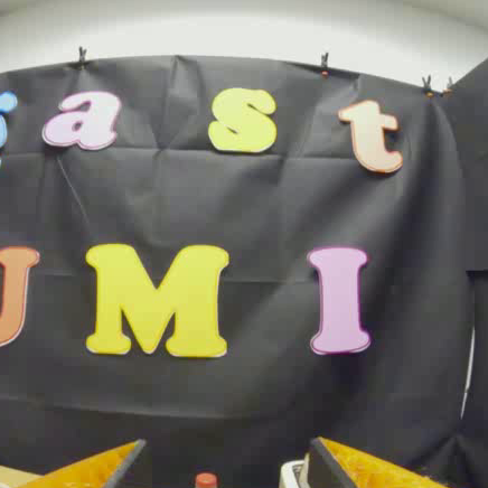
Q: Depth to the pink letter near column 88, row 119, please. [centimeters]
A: 84 centimetres
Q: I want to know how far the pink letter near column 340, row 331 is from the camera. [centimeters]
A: 85 centimetres
